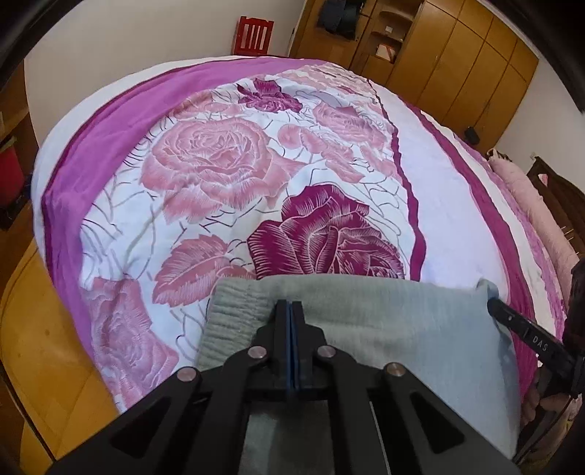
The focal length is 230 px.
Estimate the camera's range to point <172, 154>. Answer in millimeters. 155 mm
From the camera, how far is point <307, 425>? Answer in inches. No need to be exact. 3 in
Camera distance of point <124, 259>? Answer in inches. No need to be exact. 5 in
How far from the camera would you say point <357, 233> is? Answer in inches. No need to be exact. 6 in
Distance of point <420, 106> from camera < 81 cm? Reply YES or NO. NO
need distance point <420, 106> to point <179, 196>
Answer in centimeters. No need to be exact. 297 cm
